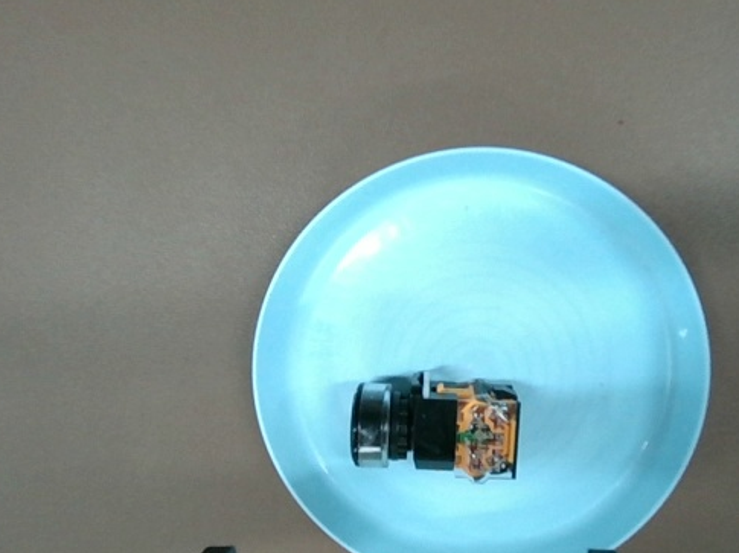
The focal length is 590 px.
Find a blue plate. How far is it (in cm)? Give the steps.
Location: (323, 354)
Opposite edges: (253, 369), (710, 369)
Apparent span = 710 - 253 = 457 px
Real span: about 18.7 cm
Depth = focal length * real span / apparent span = 590 * 18.7 / 457 = 24.1 cm
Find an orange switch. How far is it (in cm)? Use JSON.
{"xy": [441, 428], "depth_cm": 23.2}
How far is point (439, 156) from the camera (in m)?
0.23
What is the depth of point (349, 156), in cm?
24.4
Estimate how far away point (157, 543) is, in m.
0.28
